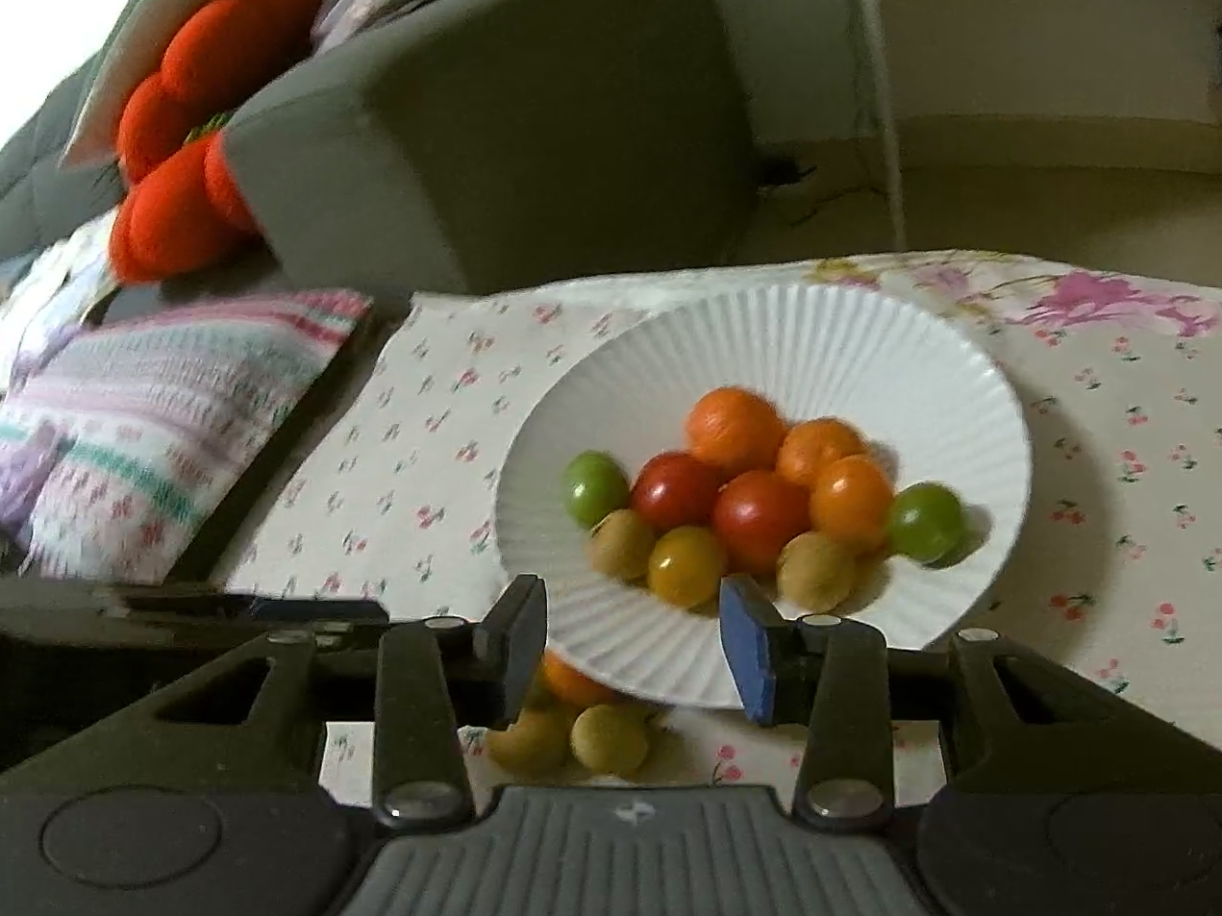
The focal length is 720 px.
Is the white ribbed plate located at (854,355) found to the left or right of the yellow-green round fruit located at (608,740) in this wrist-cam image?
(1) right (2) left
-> 1
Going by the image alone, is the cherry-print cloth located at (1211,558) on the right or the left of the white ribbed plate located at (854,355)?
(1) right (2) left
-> 1
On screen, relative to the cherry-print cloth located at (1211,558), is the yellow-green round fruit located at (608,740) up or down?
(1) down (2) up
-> 1
